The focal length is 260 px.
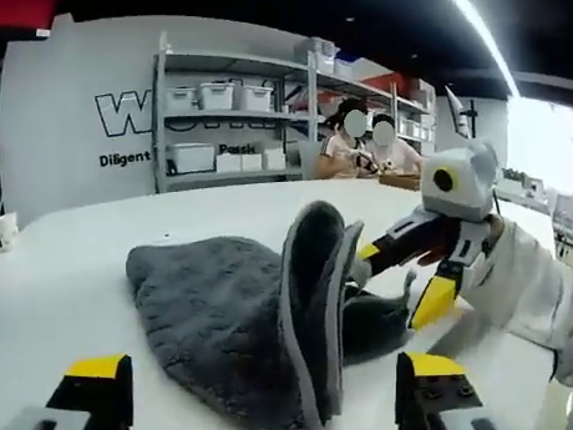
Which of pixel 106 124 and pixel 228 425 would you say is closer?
pixel 228 425

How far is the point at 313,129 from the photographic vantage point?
259.1 centimetres

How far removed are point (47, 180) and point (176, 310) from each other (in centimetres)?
272.6

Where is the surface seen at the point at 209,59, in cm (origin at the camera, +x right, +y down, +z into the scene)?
(-66.2, -146.3, 206.4)

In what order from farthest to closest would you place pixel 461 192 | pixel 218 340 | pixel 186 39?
pixel 186 39 → pixel 461 192 → pixel 218 340

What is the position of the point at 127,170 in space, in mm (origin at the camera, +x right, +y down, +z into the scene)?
(-1579, -491, 2288)

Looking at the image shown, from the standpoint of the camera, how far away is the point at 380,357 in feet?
0.640

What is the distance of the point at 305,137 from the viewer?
11.062 feet

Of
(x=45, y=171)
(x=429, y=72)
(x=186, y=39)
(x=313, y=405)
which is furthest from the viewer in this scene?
(x=429, y=72)

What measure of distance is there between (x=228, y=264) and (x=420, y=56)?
16.584 feet

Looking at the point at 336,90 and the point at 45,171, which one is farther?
the point at 336,90

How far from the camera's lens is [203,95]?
1.993m

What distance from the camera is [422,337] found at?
0.216m

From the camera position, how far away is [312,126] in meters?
2.585

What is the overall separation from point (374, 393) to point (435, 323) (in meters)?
0.125

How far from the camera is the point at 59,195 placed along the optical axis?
187.5 cm

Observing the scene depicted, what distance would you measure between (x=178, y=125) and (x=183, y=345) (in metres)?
2.763

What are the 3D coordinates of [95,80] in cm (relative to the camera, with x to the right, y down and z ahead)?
(-183.5, -142.0, 186.1)

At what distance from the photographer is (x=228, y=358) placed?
149 millimetres

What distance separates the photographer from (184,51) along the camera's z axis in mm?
1812

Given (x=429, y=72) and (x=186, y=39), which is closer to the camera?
(x=186, y=39)

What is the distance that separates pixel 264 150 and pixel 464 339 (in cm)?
270.0

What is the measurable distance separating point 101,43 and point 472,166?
3099 millimetres
